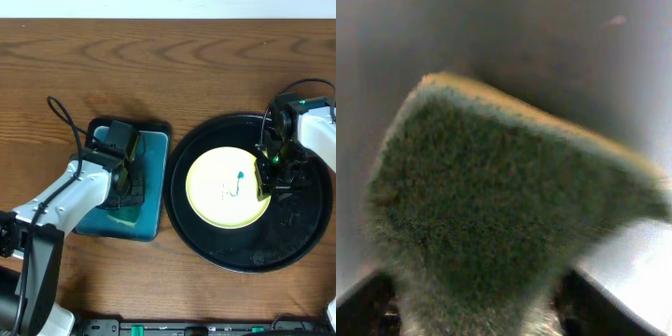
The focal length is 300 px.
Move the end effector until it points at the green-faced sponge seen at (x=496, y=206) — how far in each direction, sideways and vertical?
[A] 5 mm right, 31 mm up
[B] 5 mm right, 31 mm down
A
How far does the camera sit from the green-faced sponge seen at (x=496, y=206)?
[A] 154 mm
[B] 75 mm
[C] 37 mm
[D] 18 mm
B
